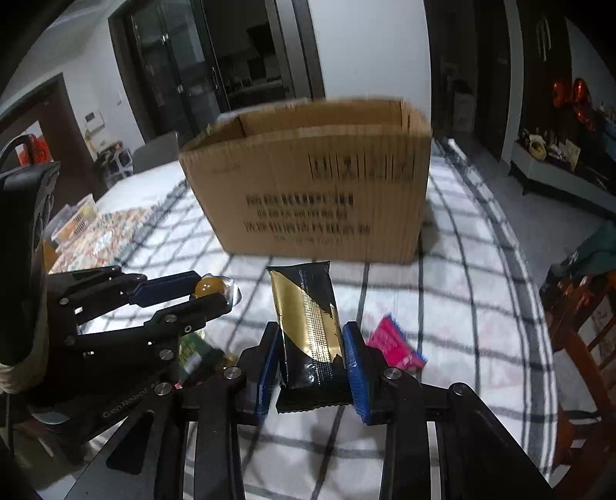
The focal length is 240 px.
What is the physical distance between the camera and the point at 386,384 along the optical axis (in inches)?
2.87

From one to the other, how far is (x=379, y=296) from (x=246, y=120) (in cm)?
29.6

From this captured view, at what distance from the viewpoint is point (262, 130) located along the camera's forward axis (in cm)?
29.8

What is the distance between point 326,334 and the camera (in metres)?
0.116

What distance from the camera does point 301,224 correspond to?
0.234m

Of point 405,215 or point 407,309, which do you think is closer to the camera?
point 405,215

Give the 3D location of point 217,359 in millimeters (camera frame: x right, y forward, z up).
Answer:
(-86, 193, -86)

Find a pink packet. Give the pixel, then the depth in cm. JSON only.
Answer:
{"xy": [393, 344], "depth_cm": 17.0}

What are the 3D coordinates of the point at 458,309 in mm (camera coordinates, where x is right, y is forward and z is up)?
(148, 204, -45)

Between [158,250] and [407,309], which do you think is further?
[158,250]

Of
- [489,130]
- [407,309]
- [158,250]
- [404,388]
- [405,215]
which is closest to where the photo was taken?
[404,388]

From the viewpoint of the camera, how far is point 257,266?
11.35 inches

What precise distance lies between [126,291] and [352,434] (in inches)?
7.79

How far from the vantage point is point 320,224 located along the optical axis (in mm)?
229

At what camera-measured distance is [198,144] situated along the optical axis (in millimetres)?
221

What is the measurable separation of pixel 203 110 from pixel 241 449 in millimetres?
1939

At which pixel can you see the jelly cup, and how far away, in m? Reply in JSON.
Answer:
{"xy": [210, 287], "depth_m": 0.158}

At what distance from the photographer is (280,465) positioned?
0.138m

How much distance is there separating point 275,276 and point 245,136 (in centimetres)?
27.1
